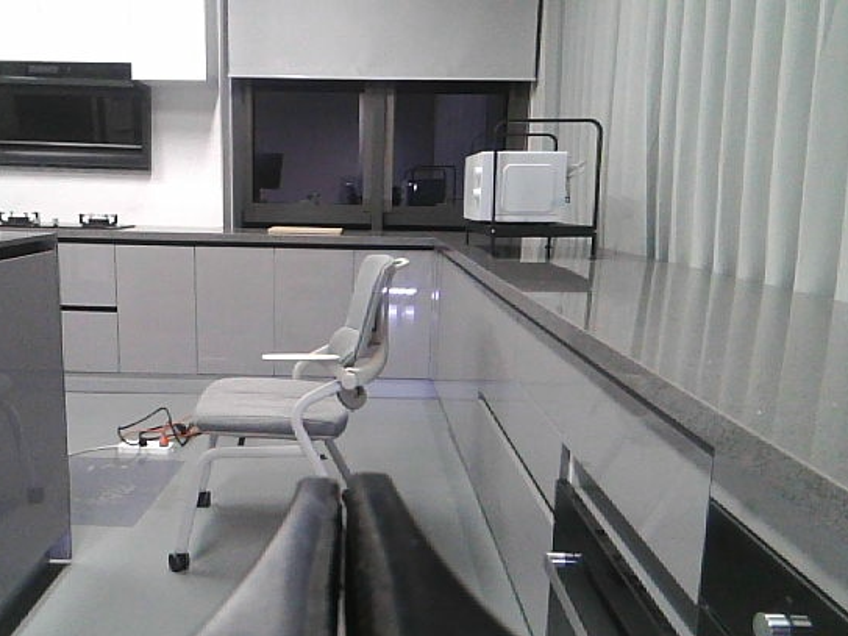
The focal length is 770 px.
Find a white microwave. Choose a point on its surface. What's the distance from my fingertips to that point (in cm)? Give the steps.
Where the fingertips would meet: pixel (342, 532), depth ≈ 12.0 cm
White microwave: pixel (531, 186), depth ≈ 271.1 cm
Ahead = object depth − fingertip depth = 271.1 − 12.0 = 259.1 cm
Right of the fingertips ≈ 66.7 cm
Down from the fingertips ≈ -56.6 cm
Distance = √(ahead² + right² + down²) = √(259.1² + 66.7² + (-56.6)²) = 273.5 cm
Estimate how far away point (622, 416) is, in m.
1.075
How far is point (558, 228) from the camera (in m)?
2.714
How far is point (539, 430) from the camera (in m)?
1.596
